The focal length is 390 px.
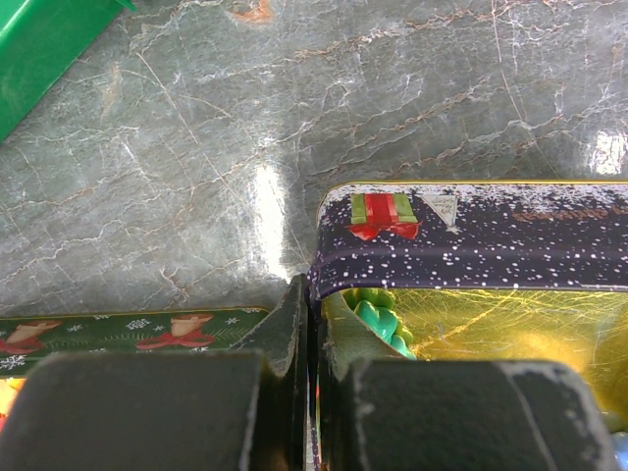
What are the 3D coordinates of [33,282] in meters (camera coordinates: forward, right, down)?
(0.205, -0.154, 0.024)

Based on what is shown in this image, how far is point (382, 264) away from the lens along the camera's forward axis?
0.099 m

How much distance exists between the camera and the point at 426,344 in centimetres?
19.4

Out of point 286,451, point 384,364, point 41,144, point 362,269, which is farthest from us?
point 41,144

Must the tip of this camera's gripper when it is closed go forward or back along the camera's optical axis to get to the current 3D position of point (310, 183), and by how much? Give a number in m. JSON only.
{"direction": "forward", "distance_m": 0.041}

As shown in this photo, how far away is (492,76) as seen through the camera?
0.177 m

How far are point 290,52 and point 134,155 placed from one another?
0.090 metres

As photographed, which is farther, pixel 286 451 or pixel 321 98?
pixel 321 98

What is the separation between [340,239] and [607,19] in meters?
0.169

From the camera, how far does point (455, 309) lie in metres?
0.186

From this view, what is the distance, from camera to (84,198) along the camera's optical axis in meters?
0.193

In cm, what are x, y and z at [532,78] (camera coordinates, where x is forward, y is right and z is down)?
(17.7, 9.9, -7.4)

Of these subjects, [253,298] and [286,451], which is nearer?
[286,451]

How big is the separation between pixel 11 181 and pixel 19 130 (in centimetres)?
2.6

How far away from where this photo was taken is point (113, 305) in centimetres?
20.8

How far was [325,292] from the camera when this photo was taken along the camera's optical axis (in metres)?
0.100

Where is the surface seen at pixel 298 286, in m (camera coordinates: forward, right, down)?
(0.129, -0.007, 0.016)

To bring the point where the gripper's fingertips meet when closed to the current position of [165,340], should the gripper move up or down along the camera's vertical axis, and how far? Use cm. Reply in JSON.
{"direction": "down", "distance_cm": 3.0}

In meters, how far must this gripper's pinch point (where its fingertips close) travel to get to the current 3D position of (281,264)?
0.055

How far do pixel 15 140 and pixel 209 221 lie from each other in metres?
0.101

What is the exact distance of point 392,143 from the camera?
0.609 ft

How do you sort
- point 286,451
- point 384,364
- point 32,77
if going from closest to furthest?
point 384,364
point 286,451
point 32,77

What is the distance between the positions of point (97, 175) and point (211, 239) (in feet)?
0.211

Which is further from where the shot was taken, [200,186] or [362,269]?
[200,186]

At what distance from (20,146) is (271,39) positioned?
134 millimetres

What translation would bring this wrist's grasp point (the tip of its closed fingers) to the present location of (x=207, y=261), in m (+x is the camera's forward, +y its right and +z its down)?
(0.052, -0.057, -0.006)

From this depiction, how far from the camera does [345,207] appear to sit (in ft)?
0.431
